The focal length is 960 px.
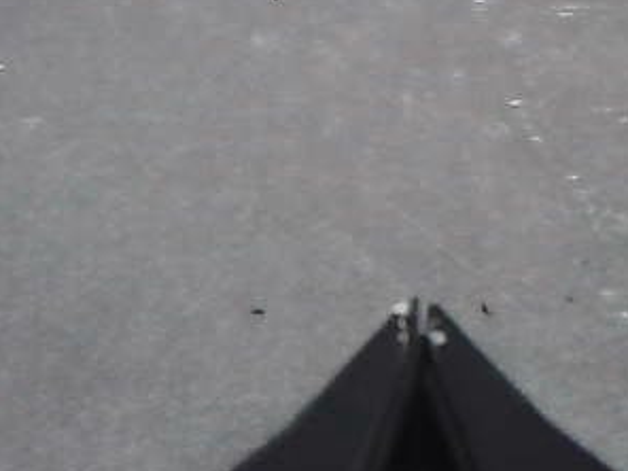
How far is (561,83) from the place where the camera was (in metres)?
0.419

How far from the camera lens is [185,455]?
0.268 m

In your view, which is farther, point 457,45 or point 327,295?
point 457,45

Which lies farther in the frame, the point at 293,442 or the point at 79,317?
the point at 79,317

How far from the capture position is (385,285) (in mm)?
317

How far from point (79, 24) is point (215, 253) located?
19.7 centimetres

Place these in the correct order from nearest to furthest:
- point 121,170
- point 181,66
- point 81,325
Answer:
point 81,325, point 121,170, point 181,66

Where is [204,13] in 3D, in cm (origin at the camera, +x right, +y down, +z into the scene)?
(-5.5, -11.1, 48.3)

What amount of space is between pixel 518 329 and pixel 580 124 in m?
0.128

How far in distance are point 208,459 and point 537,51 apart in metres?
0.265

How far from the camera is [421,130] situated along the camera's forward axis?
39.2 centimetres

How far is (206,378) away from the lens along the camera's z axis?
0.289 m

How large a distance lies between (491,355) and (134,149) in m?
0.172

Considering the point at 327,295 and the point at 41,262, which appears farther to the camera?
the point at 41,262

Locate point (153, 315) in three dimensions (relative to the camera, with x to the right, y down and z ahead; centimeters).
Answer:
(-4.9, 2.4, 31.2)

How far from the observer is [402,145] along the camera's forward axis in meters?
0.383

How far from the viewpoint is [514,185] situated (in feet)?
1.174

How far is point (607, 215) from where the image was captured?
0.341 metres

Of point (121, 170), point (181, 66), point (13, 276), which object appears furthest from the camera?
point (181, 66)

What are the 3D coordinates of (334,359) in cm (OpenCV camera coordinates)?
(0.6, 3.7, 29.2)

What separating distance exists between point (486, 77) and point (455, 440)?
34.8 centimetres

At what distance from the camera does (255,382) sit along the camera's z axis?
287 millimetres

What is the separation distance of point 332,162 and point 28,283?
118 millimetres
